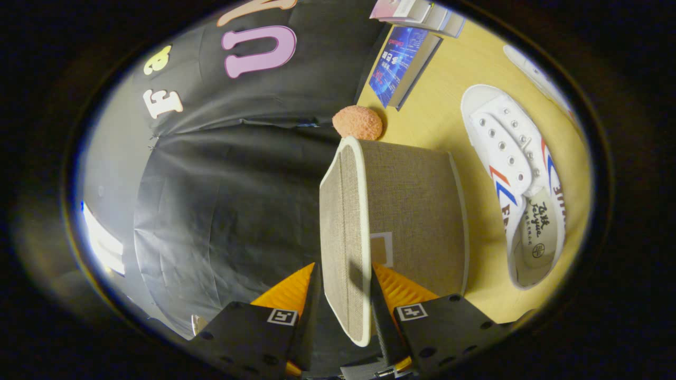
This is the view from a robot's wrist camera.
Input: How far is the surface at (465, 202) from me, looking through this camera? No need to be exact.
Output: 207 millimetres.
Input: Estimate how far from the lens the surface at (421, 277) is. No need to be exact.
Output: 149 millimetres.
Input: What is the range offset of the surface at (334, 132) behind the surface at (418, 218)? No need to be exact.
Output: 647 millimetres.
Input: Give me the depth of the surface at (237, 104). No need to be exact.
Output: 619 millimetres.
